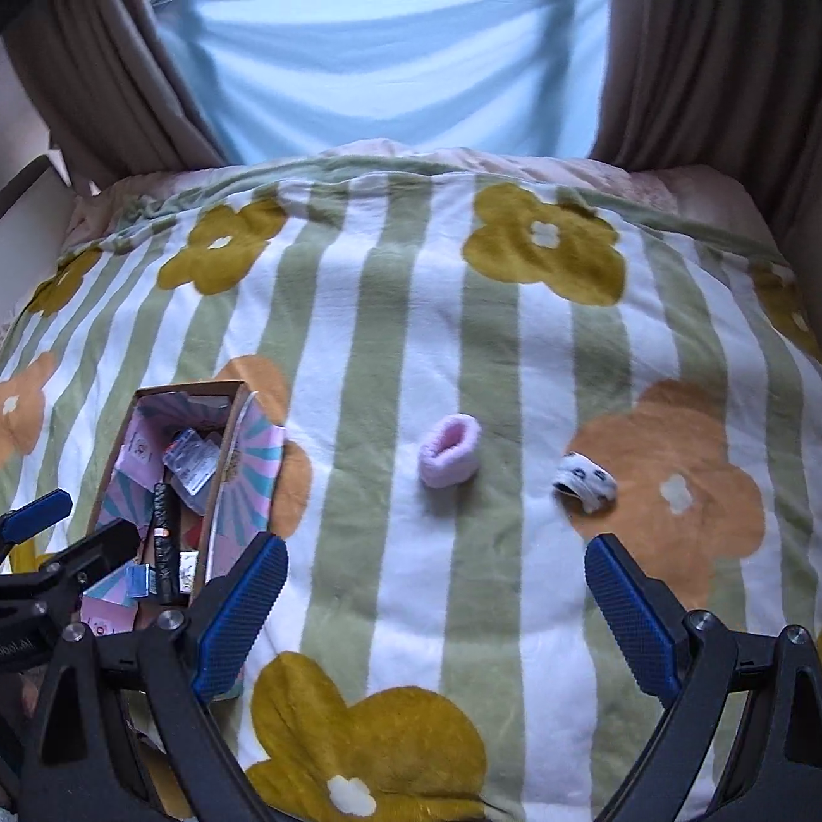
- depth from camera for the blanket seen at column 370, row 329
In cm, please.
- 48.3 centimetres
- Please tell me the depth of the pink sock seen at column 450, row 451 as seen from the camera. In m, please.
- 0.373 metres
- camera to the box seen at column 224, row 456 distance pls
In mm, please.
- 319 millimetres
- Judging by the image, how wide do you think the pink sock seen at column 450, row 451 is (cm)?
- 5.6 centimetres
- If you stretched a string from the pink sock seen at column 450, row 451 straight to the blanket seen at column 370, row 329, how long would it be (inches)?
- 8.3 inches
